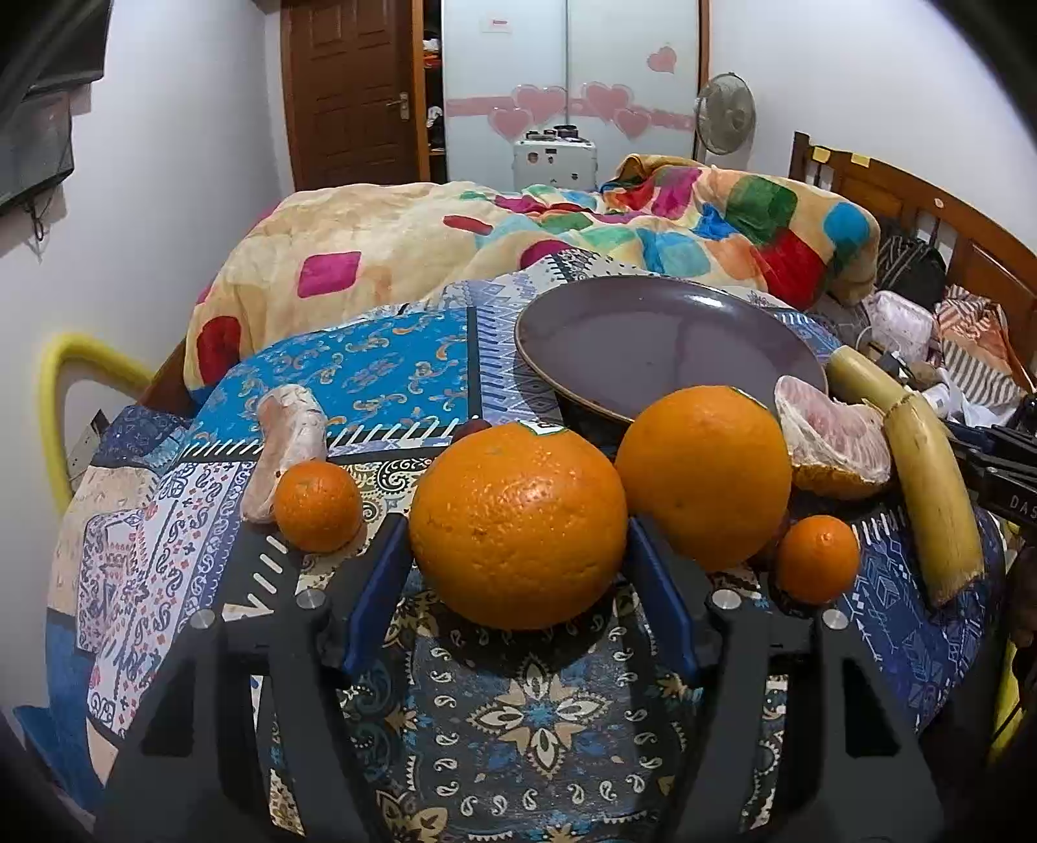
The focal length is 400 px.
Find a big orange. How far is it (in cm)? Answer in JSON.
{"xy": [516, 513], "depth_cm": 9.5}
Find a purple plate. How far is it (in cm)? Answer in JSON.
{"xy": [621, 340], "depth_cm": 24.7}
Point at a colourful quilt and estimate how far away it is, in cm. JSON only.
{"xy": [336, 253], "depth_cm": 49.6}
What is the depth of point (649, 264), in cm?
52.7
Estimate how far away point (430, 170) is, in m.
1.716
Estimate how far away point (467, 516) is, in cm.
9.7
